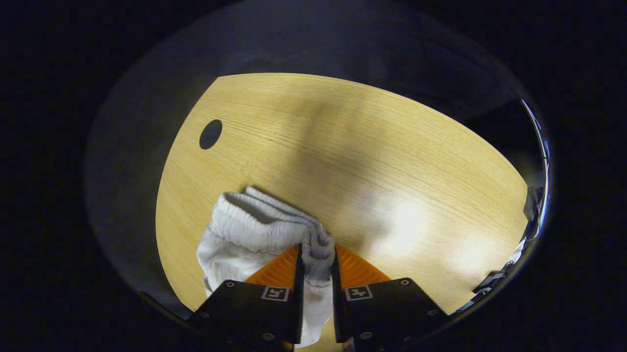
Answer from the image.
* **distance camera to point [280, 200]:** 7.4 inches
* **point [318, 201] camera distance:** 7.0 inches
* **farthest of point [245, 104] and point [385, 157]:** point [245, 104]
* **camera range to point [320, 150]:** 7.1 inches
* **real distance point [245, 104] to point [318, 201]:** 8.3 inches
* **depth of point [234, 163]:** 8.1 inches
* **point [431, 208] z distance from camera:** 5.7 inches
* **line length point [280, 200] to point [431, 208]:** 7.0 inches
